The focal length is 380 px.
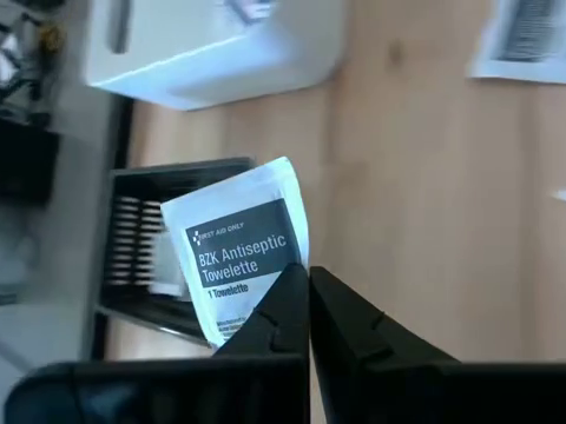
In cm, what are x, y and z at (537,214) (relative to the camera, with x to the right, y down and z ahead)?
(12.1, 0.1, 18.2)

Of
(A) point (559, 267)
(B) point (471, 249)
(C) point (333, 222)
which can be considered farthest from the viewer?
(C) point (333, 222)

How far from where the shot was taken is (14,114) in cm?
254.5

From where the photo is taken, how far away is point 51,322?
2.18m

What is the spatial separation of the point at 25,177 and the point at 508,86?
2.65 metres

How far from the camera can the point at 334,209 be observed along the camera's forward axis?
0.25 meters

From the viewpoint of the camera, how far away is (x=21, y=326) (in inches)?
93.85

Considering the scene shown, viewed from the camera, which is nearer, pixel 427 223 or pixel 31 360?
pixel 427 223

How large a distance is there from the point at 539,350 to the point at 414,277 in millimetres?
64

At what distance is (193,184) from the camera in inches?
11.13

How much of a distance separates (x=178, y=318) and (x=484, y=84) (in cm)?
23.5

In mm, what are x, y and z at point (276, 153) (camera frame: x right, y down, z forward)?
(-5, -42, 279)

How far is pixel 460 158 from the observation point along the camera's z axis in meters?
0.20

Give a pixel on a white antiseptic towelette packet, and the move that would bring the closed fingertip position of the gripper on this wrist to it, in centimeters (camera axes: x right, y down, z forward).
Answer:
(244, 254), offset (-2.0, -0.7, 0.4)

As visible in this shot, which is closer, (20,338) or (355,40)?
(355,40)

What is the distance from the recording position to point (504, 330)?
0.18m

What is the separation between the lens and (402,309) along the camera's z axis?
21.3cm

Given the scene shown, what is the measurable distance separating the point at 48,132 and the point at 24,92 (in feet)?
1.83
